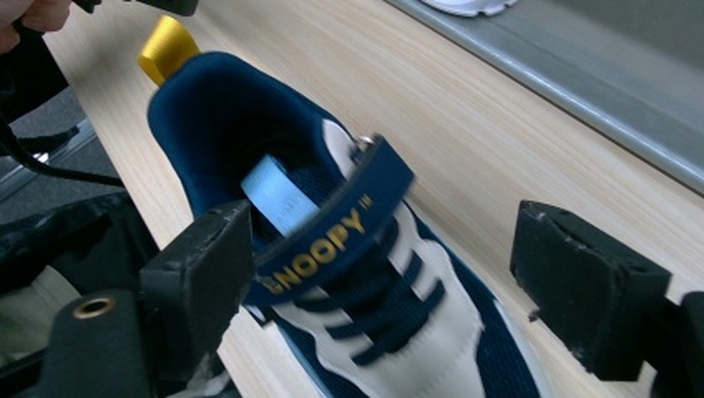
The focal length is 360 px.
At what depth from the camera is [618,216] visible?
0.186 metres

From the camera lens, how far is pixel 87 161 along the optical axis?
108.0cm

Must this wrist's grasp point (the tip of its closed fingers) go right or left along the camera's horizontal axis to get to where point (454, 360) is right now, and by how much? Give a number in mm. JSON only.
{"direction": "right", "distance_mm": 30}

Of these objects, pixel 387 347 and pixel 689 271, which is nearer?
pixel 387 347

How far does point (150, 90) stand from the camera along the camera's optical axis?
294 millimetres

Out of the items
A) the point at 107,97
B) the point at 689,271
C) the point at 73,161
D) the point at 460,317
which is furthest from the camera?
the point at 73,161

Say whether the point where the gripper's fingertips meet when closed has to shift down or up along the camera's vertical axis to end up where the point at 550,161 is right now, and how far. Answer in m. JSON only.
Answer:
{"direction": "up", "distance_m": 0.028}

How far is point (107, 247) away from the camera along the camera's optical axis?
0.276 m

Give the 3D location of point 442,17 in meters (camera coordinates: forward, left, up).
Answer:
(0.251, -0.064, 0.127)

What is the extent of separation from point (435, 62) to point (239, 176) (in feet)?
0.559

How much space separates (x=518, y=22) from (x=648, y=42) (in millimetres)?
76

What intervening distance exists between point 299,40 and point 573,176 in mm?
215

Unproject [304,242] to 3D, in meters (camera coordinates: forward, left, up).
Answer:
(0.115, 0.015, -0.014)

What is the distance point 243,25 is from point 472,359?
298mm

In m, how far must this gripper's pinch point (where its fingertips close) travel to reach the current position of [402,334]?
0.049

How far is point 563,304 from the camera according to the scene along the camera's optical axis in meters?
0.077

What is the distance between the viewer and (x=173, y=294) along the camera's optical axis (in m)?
0.063

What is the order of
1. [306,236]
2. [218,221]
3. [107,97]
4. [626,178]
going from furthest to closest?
[107,97] > [626,178] > [306,236] > [218,221]

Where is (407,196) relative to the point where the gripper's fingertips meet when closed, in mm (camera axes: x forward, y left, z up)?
(101, -24, 8)

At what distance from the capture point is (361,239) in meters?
0.119

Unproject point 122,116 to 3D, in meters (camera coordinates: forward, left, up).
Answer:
(0.288, 0.184, 0.066)

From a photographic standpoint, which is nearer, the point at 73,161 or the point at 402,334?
the point at 402,334

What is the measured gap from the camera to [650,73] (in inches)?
8.29

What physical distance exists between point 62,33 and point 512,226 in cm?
43.6

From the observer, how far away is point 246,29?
0.300m

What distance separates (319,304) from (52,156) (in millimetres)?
1312

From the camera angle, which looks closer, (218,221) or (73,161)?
(218,221)
